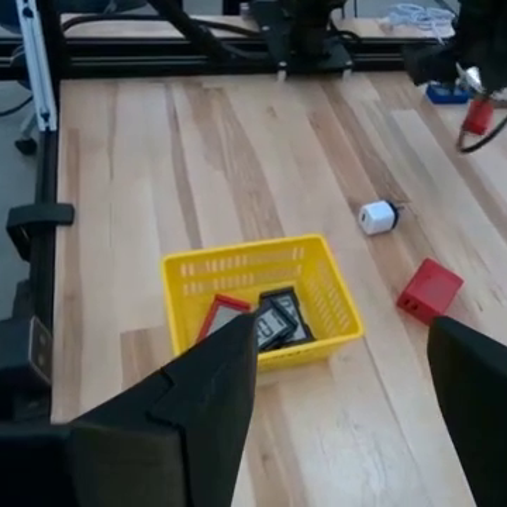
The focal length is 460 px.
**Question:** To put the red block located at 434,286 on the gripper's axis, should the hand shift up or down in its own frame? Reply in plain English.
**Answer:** In the gripper's frame, pointing straight at the red block located at 434,286 requires the gripper to move down.

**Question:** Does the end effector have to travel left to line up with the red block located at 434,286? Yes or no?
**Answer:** No.

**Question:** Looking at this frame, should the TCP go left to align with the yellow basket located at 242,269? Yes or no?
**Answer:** Yes.

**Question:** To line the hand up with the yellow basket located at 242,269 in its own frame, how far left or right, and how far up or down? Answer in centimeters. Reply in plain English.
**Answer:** The in-plane displacement from the gripper axis to the yellow basket located at 242,269 amounts to 6.8 cm to the left and 10.7 cm down.

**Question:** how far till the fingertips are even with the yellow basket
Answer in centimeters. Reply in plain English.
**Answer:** The remaining forward travel before the fingers are even with the yellow basket is 30.4 cm.

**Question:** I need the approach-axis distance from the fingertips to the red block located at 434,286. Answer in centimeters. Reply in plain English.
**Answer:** Along where the gripper points, the separation between its tips and the red block located at 434,286 is 32.1 cm.

